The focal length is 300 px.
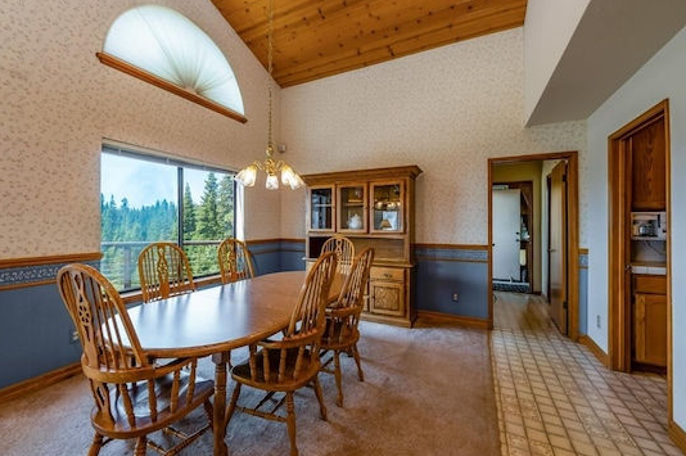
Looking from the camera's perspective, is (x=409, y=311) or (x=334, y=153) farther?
(x=334, y=153)

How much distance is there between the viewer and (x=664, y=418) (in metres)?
1.96

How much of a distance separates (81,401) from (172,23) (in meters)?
3.55

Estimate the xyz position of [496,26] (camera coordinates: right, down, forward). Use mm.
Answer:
(1677, -2234, 3395)

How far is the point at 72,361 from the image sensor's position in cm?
223

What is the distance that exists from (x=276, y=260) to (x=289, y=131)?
6.68 feet

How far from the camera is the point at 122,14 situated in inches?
101

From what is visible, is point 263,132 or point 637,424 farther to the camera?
point 263,132

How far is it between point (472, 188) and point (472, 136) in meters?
0.60

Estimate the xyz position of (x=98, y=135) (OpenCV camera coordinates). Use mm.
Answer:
(-2075, -777, 2364)

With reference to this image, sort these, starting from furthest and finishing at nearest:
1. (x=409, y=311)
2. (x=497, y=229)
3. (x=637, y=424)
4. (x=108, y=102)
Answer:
1. (x=497, y=229)
2. (x=409, y=311)
3. (x=108, y=102)
4. (x=637, y=424)

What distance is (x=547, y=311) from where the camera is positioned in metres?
4.20

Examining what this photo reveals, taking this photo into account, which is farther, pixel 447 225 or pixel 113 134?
pixel 447 225

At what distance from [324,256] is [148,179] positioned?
2.50m

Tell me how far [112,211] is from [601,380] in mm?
4371

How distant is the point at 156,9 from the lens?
2.85m

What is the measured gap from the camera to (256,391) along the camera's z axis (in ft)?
6.87

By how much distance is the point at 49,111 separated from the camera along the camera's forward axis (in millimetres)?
2067

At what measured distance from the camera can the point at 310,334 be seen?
1.52 metres

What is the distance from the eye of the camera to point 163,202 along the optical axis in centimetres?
310

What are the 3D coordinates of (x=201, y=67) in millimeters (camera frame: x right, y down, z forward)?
(-1698, -1894, 3394)

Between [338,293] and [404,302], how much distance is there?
167 centimetres

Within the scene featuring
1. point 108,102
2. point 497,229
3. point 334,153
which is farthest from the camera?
point 497,229
